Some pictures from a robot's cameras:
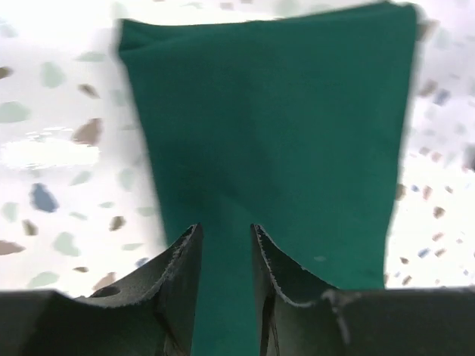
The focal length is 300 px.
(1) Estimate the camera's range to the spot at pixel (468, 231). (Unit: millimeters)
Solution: Approx. 373 mm.
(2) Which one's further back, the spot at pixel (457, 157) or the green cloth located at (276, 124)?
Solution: The spot at pixel (457, 157).
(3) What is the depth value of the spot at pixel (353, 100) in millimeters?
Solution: Approx. 231 mm.
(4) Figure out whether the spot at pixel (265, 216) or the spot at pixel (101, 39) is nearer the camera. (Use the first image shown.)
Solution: The spot at pixel (101, 39).
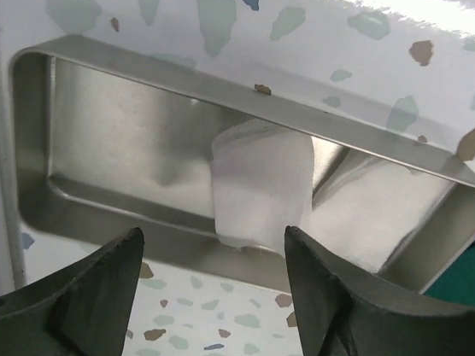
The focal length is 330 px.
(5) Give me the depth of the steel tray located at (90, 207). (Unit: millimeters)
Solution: Approx. 178 mm.
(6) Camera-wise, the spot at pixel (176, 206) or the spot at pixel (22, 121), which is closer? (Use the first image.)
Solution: The spot at pixel (22, 121).
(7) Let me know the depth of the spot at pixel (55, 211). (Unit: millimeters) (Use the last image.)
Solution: Approx. 167 mm.
